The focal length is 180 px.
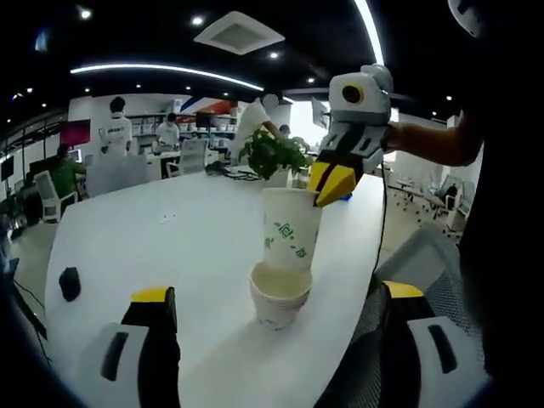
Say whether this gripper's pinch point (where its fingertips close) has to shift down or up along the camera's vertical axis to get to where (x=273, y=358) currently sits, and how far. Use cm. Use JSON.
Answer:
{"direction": "down", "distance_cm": 15.9}

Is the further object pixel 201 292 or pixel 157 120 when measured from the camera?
pixel 157 120

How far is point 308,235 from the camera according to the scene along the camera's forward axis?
0.582ft

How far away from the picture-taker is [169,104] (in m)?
4.287

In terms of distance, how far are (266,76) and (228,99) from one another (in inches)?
81.75

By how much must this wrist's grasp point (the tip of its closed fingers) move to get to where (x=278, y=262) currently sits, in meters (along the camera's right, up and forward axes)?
(0.005, -0.011, 0.057)

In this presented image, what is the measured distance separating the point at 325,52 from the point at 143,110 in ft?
16.354

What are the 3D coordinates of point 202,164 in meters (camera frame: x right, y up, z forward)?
(-1.090, 0.579, 2.493)

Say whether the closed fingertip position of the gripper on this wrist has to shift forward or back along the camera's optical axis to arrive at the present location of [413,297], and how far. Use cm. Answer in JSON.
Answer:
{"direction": "back", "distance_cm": 6.0}

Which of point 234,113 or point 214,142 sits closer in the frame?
point 214,142

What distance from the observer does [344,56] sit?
2.635 meters

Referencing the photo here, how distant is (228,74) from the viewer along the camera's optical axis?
3.822 m

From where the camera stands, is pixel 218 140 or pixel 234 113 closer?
pixel 218 140

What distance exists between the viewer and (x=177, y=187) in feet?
2.864

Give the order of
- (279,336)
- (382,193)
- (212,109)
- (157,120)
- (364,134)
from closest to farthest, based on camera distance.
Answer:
(364,134), (279,336), (382,193), (157,120), (212,109)

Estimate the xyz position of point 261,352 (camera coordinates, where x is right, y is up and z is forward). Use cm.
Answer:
(-2.0, -20.5, 18.4)

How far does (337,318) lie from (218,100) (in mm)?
6885

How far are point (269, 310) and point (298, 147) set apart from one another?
0.836 meters

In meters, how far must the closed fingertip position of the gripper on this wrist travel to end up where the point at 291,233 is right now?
0.056

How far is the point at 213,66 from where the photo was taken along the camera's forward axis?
130.57 inches

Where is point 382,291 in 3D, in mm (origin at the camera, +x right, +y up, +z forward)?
(71, -59, 93)

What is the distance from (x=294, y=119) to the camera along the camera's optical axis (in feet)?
18.942

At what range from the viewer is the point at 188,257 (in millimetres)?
364

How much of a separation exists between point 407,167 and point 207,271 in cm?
583.2

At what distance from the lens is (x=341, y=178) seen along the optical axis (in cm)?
16.4

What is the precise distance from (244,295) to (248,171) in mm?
1154

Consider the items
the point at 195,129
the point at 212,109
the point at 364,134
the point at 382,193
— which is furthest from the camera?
the point at 212,109
